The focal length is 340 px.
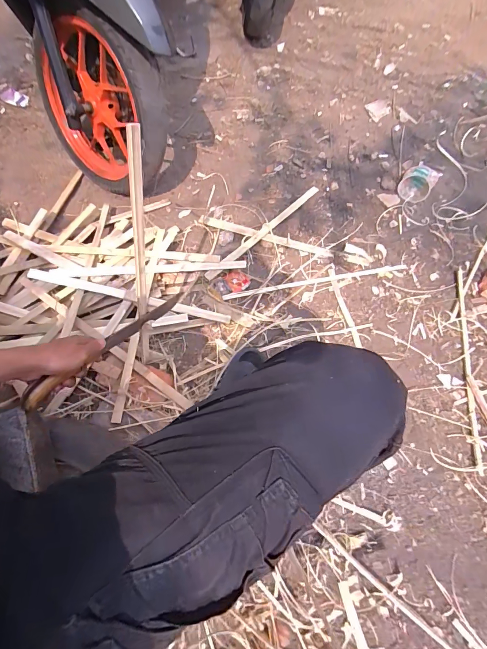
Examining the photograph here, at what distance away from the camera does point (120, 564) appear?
10.37 inches

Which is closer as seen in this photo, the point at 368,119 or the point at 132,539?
the point at 132,539

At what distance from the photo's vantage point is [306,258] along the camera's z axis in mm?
1001

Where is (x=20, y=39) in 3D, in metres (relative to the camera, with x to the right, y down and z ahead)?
(-0.979, -1.252, 1.408)

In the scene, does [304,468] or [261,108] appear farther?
[261,108]

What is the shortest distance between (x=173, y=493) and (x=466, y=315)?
967 millimetres

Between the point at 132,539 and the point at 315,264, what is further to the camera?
the point at 315,264

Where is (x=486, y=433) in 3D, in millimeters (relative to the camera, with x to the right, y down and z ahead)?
(550, 245, 818)

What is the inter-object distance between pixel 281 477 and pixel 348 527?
57.3 cm

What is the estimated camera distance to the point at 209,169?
117.1 cm

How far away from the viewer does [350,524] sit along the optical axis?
28.30 inches

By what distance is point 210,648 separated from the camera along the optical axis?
637mm

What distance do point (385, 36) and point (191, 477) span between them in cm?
229.6

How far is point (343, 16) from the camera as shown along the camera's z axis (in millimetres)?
1920

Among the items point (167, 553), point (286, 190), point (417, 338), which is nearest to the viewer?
point (167, 553)

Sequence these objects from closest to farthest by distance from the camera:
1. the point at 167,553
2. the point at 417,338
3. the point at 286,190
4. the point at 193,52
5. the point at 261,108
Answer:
the point at 167,553 → the point at 417,338 → the point at 286,190 → the point at 261,108 → the point at 193,52

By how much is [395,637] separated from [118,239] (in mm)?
1057

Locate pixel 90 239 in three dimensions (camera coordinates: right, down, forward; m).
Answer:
(-0.449, -0.249, 0.972)

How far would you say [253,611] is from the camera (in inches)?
25.19

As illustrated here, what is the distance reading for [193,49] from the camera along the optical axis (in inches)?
57.40

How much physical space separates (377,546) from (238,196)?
3.262ft

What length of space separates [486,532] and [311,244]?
0.785 meters

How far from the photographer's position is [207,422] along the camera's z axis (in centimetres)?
29.2
